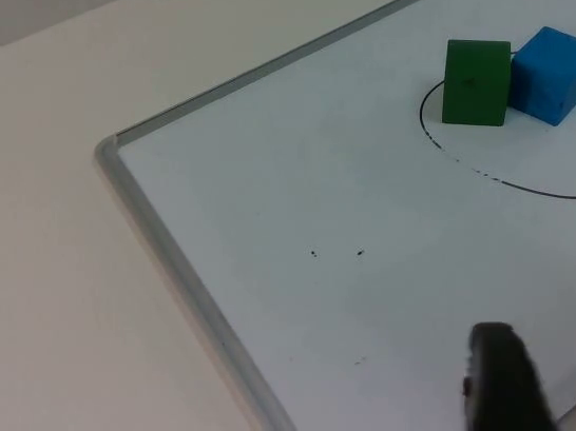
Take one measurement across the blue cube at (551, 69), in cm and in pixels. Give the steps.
True size ≈ 6.8 cm
Edge pixels: (534, 116), (565, 34)
Apparent size = √((565 − 534)² + (116 − 34)²) = 88 px
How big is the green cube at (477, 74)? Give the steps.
True size ≈ 6.6 cm
Edge pixels: (474, 125), (479, 41)
Apparent size = √((479 − 474)² + (125 − 41)²) = 84 px
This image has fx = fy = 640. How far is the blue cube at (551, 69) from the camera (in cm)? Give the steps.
Distance from the camera = focal length × true size ÷ apparent size = 640 × 6.8 ÷ 88 = 49.5 cm
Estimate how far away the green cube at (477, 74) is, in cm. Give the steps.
Distance from the camera = focal length × true size ÷ apparent size = 640 × 6.6 ÷ 84 = 50.3 cm
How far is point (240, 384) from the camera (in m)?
0.40
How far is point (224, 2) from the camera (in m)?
0.68
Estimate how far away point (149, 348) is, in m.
0.42
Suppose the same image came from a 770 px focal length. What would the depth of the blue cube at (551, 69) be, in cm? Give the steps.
Distance from the camera = focal length × true size ÷ apparent size = 770 × 6.8 ÷ 88 = 59.5 cm
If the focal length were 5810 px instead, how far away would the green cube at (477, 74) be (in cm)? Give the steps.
Distance from the camera = focal length × true size ÷ apparent size = 5810 × 6.6 ÷ 84 = 456.5 cm
